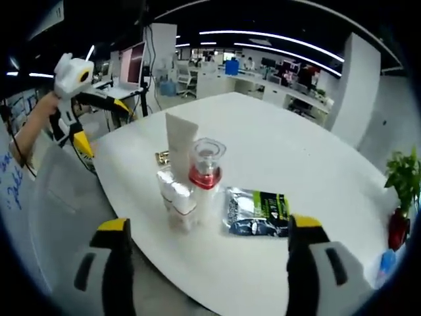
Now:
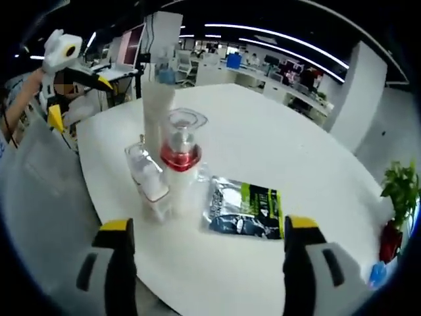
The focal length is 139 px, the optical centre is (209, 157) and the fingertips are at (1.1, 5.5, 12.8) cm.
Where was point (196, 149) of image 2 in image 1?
[218, 170]
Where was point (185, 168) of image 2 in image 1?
[211, 187]
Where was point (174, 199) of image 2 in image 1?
[200, 211]
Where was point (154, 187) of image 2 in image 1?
[185, 203]
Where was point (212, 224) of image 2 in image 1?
[231, 228]
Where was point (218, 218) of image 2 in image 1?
[236, 224]
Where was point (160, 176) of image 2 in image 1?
[190, 194]
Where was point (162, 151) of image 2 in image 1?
[191, 174]
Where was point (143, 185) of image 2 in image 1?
[174, 202]
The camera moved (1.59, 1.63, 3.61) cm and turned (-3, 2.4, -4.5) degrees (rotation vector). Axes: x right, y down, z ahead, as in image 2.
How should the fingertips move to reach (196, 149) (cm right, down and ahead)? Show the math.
In image 1: (218, 170)
Lens distortion: too large to triangulate
Depth ≈ 14.0 cm
Right of the camera = (x − centre x) × depth ÷ focal length = (196 − 209) × 14.0 ÷ 139 = -1.3 cm
Down from the camera = (y − centre y) × depth ÷ focal length = (149 − 157) × 14.0 ÷ 139 = -0.8 cm
Offset = (right, down, depth) − fingertips = (-1.3, -0.8, 14.0) − (1.1, 5.5, 12.8) = (-2.4, -6.3, 1.2) cm
If I closed now, would that point be between the fingertips? no
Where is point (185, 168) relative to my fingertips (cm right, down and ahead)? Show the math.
In image 1: (211, 187)
Lens distortion: small
Without the rotation = (211, 187) rotated by (3, -2.4, 4.5) degrees = (203, 179)
Shift in x = 203 − 185 = 18 px
Pixels from centre = 203 − 209 = -6 px
Depth = (focal length × move right − pixels from centre × move ahead) ÷ shift = (139 × 1.59 − (-6) × 3.61) ÷ 18 = (221.01 − (-21.66)) ÷ 18 = 242.67 ÷ 18 = 13.5 cm
Right of the camera = (x − centre x) × depth ÷ focal length = (185 − 209) × 13.5 ÷ 139 = -2.3 cm
Down from the camera = (y − centre y) × depth ÷ focal length = (168 − 157) × 13.5 ÷ 139 = 1.1 cm
Offset = (right, down, depth) − fingertips = (-2.3, 1.1, 13.5) − (1.1, 5.5, 12.8) = (-3.4, -4.4, 0.7) cm
If I closed now, would that point be between the fingertips? no
